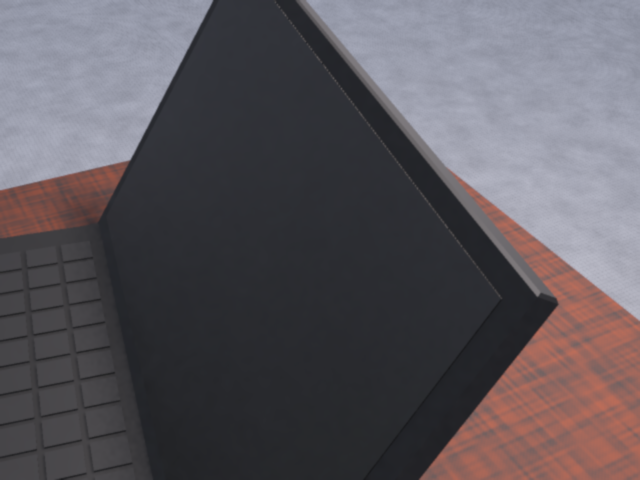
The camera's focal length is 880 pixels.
Find the distance between the spot at pixel (353, 467) and the camera. Reply in plain English. I'd estimate 10.3 inches.
How far from the spot at pixel (151, 127) is the spot at pixel (589, 471)? Reply in plain English. Approximately 11.3 inches.
What depth does the camera see the spot at pixel (533, 356) at? Reply in plain English. Roughly 17.9 inches.
